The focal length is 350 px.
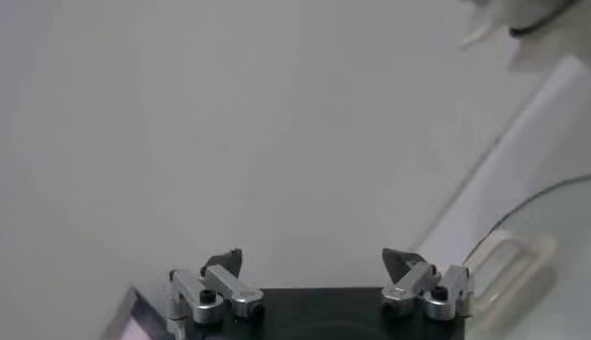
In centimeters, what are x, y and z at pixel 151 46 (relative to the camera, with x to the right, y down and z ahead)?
(-29.5, -25.3, 71.3)

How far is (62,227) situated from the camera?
0.835 meters

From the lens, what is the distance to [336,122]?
0.682 m

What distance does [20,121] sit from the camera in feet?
2.589

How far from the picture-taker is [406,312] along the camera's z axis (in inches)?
6.19

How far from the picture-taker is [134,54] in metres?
0.722

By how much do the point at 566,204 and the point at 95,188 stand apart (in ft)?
2.852

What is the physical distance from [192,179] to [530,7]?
644mm

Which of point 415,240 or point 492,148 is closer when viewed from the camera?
point 492,148

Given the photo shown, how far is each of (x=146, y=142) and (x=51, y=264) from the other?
1.366 feet

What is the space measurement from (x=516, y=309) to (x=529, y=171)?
215 millimetres

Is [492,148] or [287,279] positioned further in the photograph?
[287,279]

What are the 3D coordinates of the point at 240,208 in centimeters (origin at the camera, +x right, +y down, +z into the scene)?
(-11.8, 8.4, 75.1)

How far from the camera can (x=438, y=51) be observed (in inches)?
24.65

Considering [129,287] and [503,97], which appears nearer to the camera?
[503,97]

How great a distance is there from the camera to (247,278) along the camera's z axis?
77.9 cm

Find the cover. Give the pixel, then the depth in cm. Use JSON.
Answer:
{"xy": [574, 253], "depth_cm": 32.5}

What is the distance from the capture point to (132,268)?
0.823 metres
